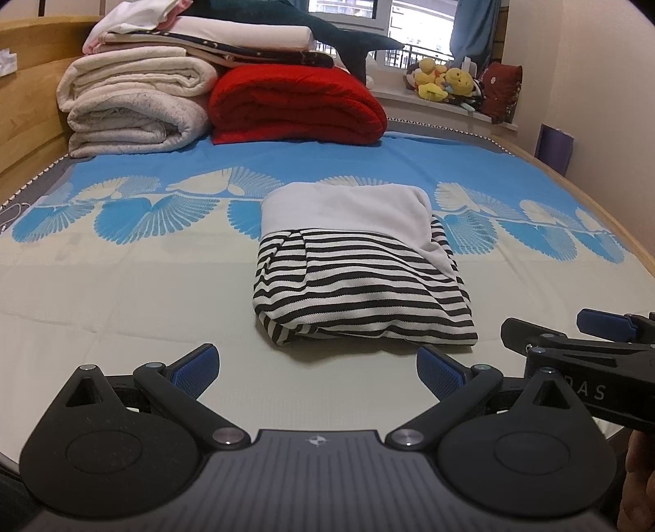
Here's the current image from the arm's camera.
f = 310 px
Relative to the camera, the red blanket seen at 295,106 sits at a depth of 0.830 meters.
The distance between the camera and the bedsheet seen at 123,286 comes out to 0.372 meters.
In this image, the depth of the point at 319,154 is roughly 0.831 meters.
